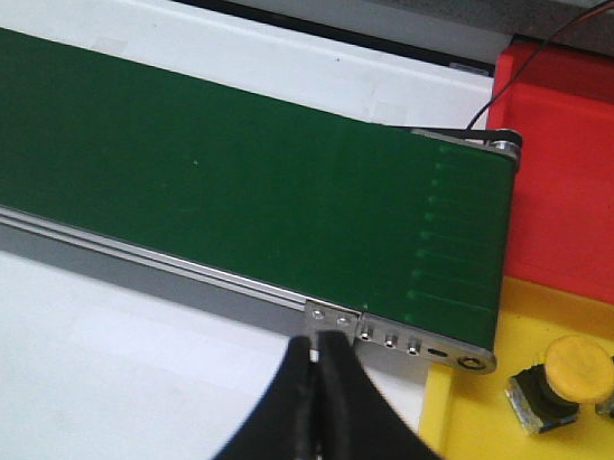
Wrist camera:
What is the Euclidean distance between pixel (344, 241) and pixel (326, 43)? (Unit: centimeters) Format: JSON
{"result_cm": 28}
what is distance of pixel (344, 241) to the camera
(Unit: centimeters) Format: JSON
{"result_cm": 35}
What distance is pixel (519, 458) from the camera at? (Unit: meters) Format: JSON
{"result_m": 0.35}
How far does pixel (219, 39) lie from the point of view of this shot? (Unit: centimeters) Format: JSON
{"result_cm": 55}
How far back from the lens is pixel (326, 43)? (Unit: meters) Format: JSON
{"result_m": 0.55}
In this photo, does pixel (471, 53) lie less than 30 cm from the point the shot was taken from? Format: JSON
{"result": false}
